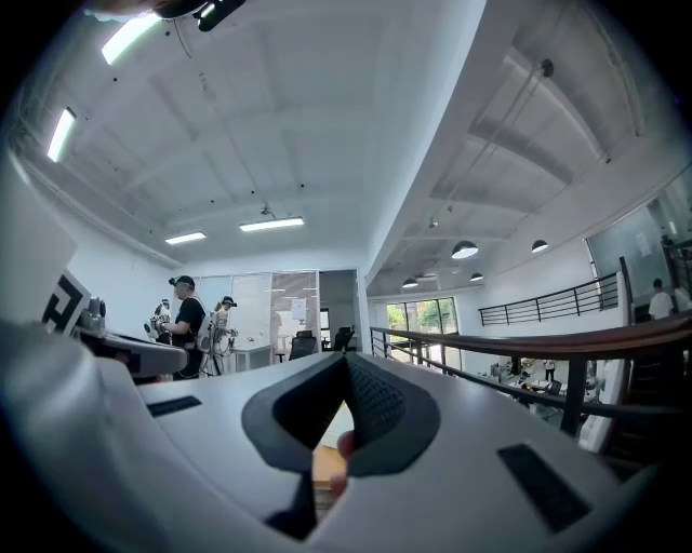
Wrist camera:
[request] Compute the depth of point (469, 151) in camera coordinates. No need to be exact.
[reply] 2.1 meters
[request] In this image, is point (229, 215) over 2 meters away from the camera? True or false?
[reply] true
[request] what depth is point (357, 250) at
No need to be exact.
[reply] 3.8 meters
